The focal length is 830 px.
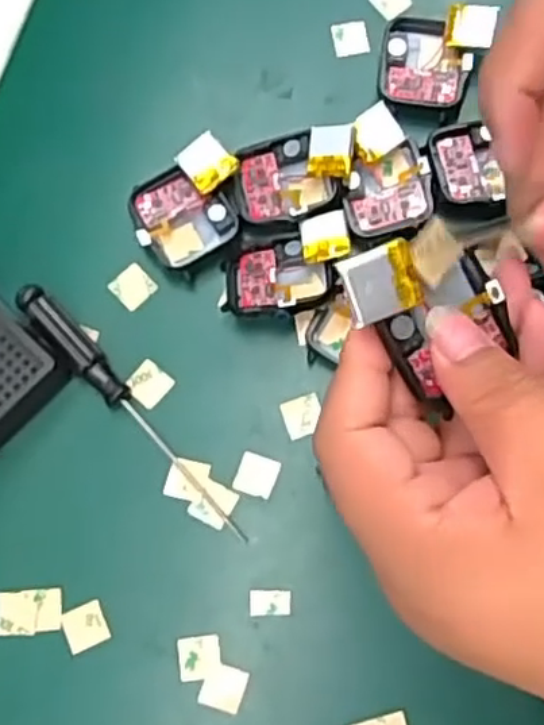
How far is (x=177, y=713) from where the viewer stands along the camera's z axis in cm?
31.8

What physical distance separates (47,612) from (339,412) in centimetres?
16.7

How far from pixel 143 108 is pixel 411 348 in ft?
0.638

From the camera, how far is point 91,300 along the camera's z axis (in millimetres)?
353

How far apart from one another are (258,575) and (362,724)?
68 mm

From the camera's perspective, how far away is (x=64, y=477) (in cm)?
34.3

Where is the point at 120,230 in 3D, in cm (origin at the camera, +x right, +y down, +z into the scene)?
(-6.3, -5.6, 35.8)

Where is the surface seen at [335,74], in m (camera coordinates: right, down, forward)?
(0.029, -0.129, 0.367)

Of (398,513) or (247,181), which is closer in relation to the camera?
(398,513)

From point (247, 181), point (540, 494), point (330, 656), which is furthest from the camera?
point (247, 181)

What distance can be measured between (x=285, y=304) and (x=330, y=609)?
120 mm

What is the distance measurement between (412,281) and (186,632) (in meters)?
0.173

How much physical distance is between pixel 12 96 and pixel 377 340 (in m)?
0.224

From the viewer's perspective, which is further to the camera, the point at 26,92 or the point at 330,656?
the point at 26,92

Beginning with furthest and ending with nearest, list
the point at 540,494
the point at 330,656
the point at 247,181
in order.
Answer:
1. the point at 247,181
2. the point at 330,656
3. the point at 540,494

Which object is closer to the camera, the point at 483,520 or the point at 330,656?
the point at 483,520

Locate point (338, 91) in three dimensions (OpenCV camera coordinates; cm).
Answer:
(3.0, -12.1, 36.5)

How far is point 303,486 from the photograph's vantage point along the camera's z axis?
0.333 meters

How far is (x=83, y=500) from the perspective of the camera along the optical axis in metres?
0.340

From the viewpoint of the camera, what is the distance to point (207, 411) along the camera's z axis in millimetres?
343

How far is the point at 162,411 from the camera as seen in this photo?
343 mm

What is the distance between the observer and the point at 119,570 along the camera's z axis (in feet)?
1.093

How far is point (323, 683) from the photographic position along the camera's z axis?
318 mm
